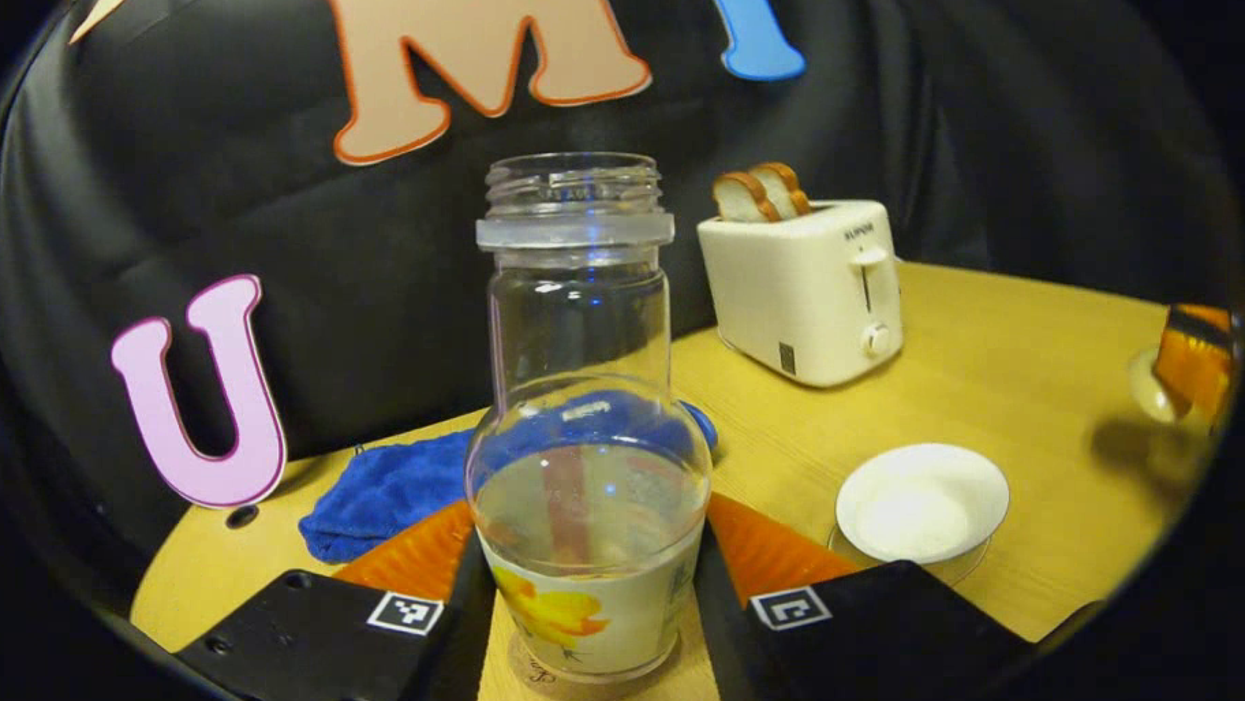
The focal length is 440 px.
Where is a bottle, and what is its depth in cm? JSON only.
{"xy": [584, 448], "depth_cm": 7.9}
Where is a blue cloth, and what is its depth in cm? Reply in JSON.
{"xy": [396, 483], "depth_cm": 29.8}
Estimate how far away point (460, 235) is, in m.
0.438
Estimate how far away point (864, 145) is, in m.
0.514
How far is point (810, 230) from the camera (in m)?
0.290
